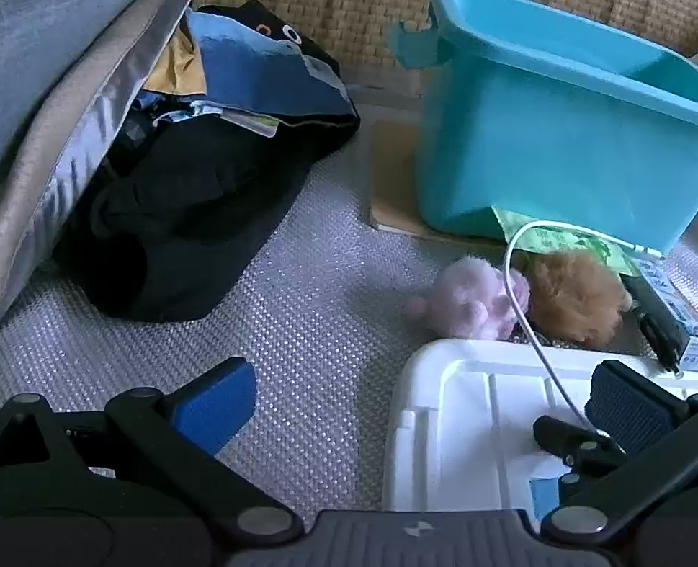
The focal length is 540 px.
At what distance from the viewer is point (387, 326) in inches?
12.20

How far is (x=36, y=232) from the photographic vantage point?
0.260 metres

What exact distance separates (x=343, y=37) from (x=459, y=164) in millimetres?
315

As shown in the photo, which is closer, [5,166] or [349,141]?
[5,166]

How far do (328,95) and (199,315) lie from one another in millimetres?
240

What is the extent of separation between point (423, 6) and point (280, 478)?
1.728 feet

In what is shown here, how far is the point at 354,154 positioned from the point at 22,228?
290 millimetres

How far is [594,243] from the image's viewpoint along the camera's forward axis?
13.76 inches

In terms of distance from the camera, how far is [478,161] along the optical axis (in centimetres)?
33.7

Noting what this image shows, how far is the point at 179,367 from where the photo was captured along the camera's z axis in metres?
0.264

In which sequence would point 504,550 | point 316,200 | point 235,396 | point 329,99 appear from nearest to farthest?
point 504,550 → point 235,396 → point 316,200 → point 329,99

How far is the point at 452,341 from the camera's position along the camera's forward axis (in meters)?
0.278

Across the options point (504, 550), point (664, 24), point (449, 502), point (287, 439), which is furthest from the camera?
point (664, 24)

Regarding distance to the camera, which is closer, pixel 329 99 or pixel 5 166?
pixel 5 166

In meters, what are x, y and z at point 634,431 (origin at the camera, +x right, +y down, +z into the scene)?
(0.062, 0.034, 0.104)

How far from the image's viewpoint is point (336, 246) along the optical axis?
360 millimetres

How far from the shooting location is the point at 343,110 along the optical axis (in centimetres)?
43.7

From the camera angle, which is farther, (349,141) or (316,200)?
(349,141)

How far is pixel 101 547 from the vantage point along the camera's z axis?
0.055 metres

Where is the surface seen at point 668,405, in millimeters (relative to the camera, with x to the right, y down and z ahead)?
(63, 26, 93)

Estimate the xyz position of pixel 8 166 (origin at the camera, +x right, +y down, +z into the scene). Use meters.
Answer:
(-0.203, -0.062, 0.264)

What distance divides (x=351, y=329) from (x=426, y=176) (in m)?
0.137

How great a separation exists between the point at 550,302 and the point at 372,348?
4.23 inches
